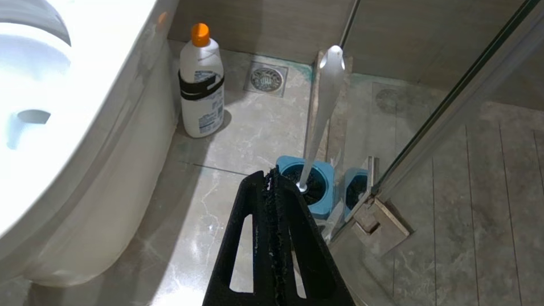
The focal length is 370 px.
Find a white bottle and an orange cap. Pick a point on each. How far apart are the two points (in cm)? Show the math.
White bottle: pixel (200, 62), depth ≈ 63.4 cm
Orange cap: pixel (200, 29), depth ≈ 60.7 cm
Difference in the image plane ≈ 4.5 cm
Depth difference = 63.4 - 60.7 = 2.7 cm
Total distance = √(difference in the image plane² + depth difference²) = √(4.5² + 2.7²) = 5.2 cm
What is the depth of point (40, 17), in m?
0.48
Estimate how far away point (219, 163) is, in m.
0.78
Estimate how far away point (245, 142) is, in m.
0.81
